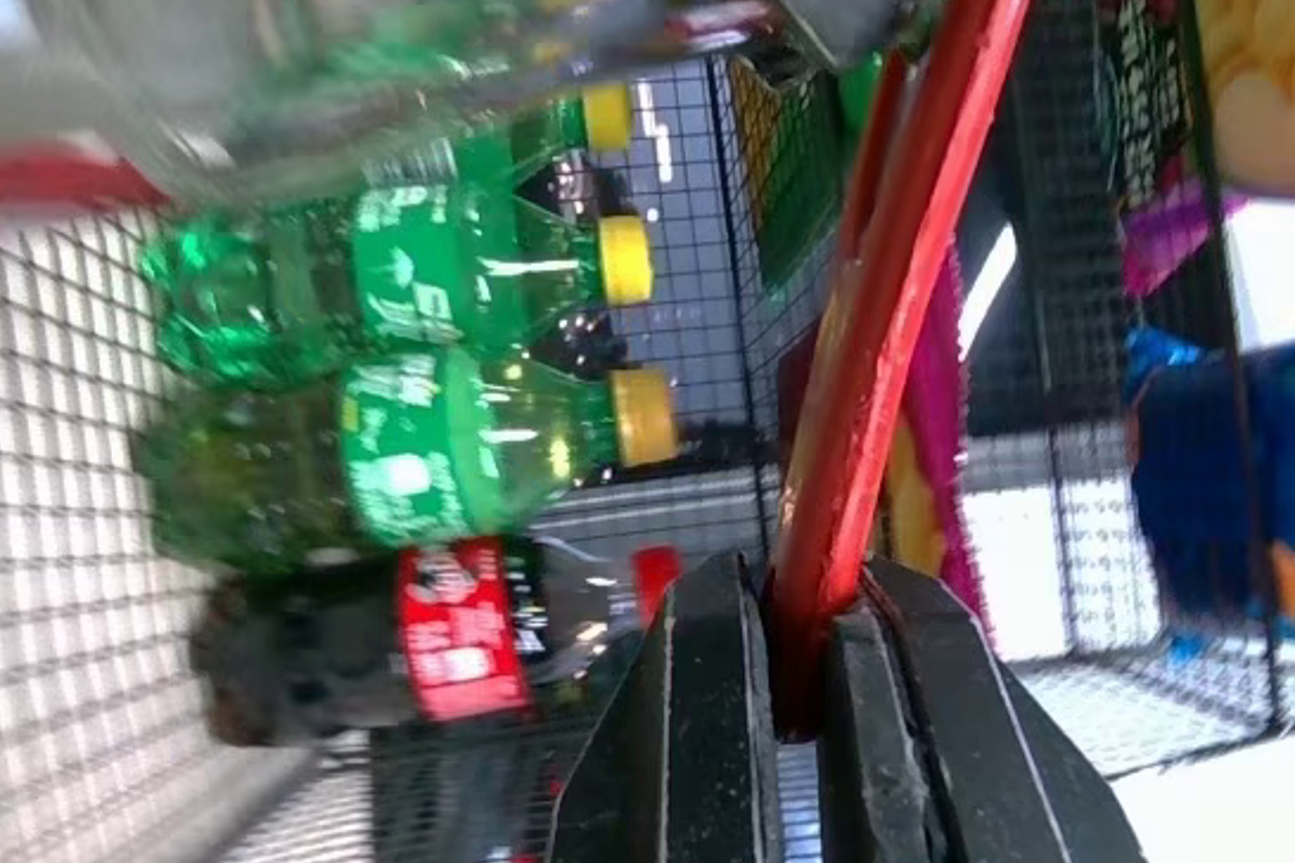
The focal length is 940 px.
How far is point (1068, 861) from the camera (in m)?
0.060
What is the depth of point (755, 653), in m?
0.076
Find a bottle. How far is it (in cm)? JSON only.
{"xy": [413, 449], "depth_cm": 26.9}
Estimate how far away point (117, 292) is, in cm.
27.7
